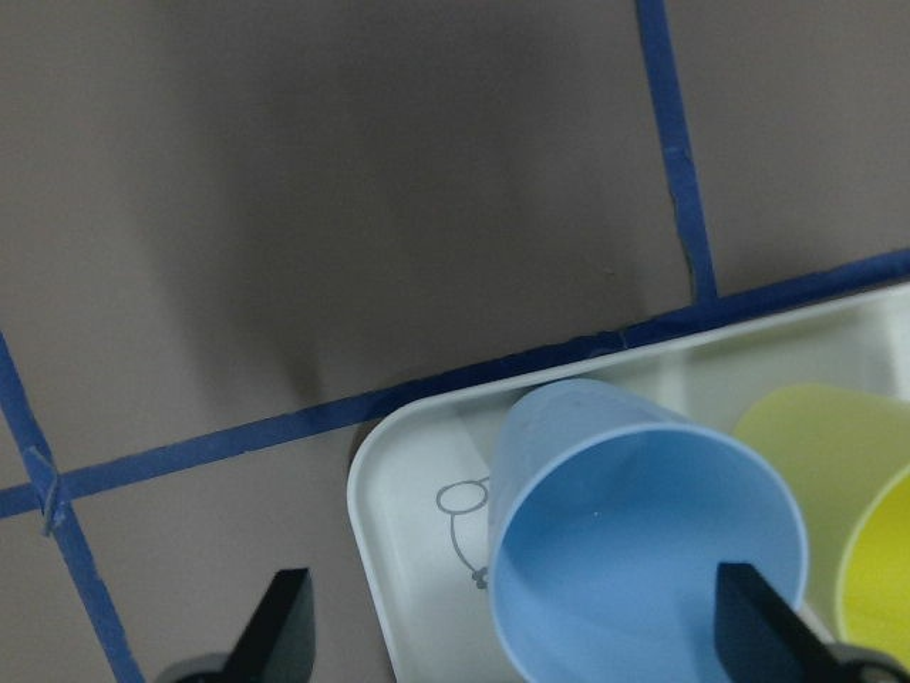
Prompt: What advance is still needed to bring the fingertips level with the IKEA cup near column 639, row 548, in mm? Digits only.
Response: 44

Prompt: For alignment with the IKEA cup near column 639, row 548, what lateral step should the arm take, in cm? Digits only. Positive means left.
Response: -4.3

